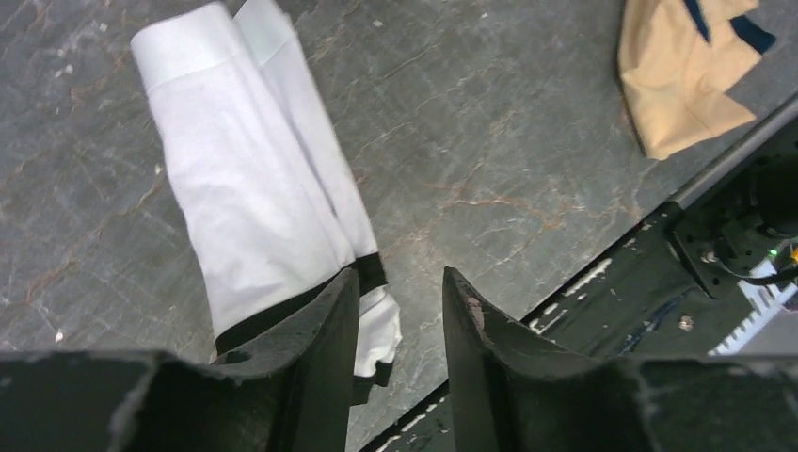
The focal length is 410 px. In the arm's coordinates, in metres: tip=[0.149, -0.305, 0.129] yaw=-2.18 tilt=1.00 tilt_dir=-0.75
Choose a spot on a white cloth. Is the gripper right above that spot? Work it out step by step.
White cloth: pixel (262, 181)
Going straight down, the gripper lands at: (363, 274)
Error right in the image ≈ -0.061 m
Error up in the image ≈ 0.054 m
Image right, in the arm's axes = (cos(yaw), sin(yaw)) = (cos(-2.18), sin(-2.18)) = (-0.572, -0.820)
Image up, in the arm's axes = (-sin(yaw), cos(yaw)) = (0.820, -0.572)
Move = error right · image right + error up · image up = -0.061 · (-0.572, -0.820) + 0.054 · (0.820, -0.572) = (0.079, 0.019) m
New position = tip + move = (0.149, -0.305) + (0.079, 0.019) = (0.228, -0.286) m
Length of the move = √(0.079² + 0.019²) = 0.081 m
Lined up (within 0.02 m)? 0.081 ≥ 0.02, so no
